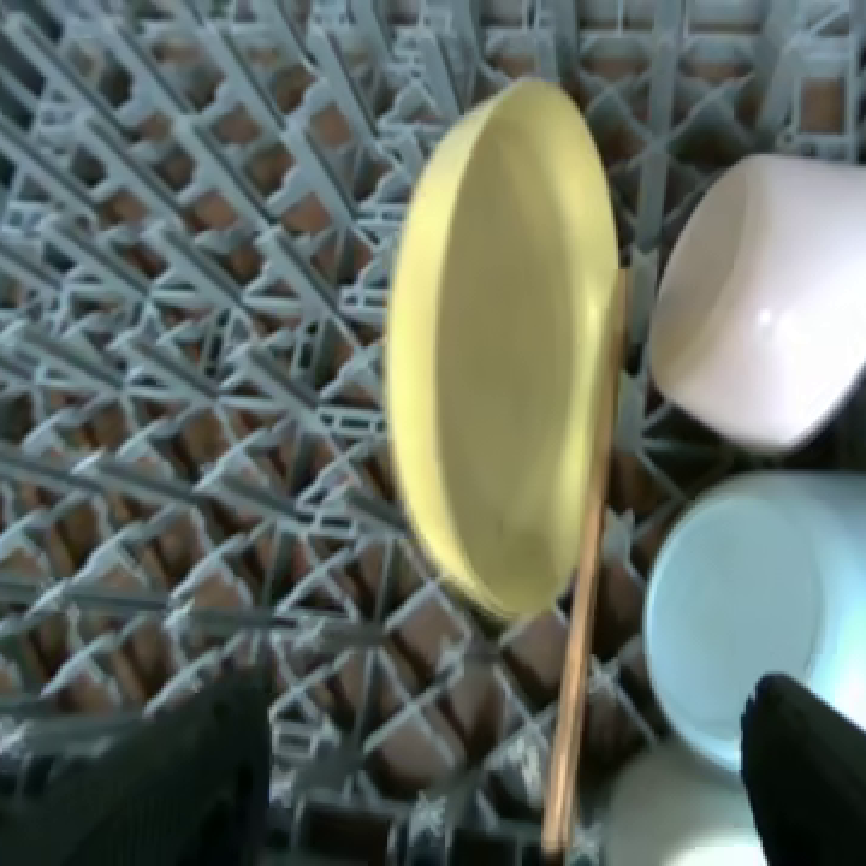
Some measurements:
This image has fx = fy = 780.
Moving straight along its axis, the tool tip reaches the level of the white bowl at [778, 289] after 18.3 cm.
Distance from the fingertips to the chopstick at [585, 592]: 22.4 cm.
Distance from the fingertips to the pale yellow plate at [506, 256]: 21.4 cm.
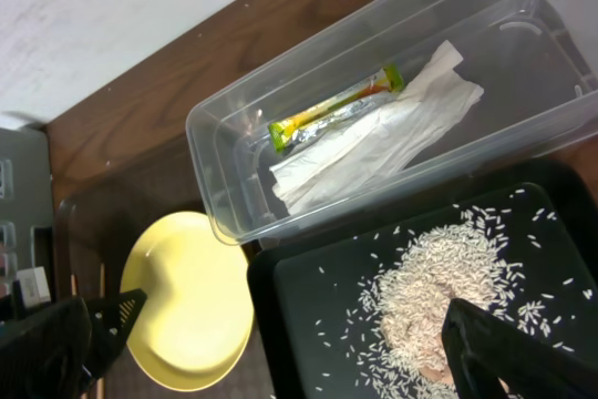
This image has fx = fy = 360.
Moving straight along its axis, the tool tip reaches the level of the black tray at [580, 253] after 15.9 cm.
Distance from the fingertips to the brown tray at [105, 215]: 44.3 cm.
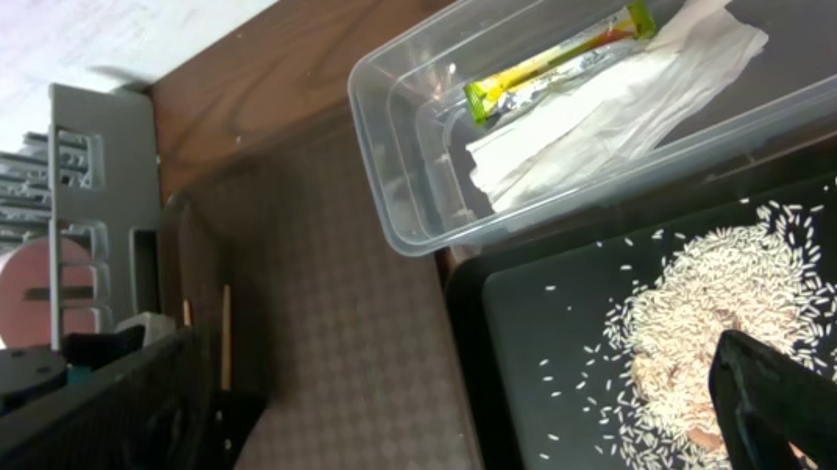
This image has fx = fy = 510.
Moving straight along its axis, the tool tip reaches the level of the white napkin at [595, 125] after 25.7 cm.
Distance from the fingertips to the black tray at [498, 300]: 27.4 cm.
